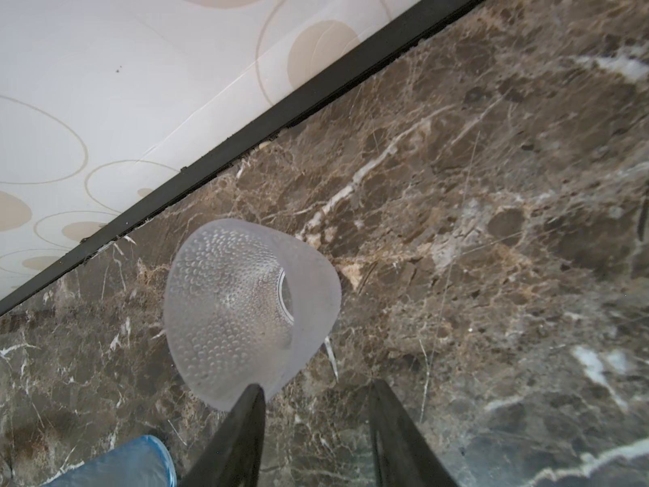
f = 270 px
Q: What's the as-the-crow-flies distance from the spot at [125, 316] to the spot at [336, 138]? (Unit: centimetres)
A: Roughly 26.2 cm
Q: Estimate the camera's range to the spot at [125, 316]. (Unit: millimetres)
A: Roughly 269 mm
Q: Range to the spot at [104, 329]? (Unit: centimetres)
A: Roughly 28.4 cm
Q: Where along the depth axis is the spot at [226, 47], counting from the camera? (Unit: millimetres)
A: Roughly 179 mm
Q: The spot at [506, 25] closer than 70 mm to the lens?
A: No
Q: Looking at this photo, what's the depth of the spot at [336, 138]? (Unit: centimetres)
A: Roughly 18.1 cm
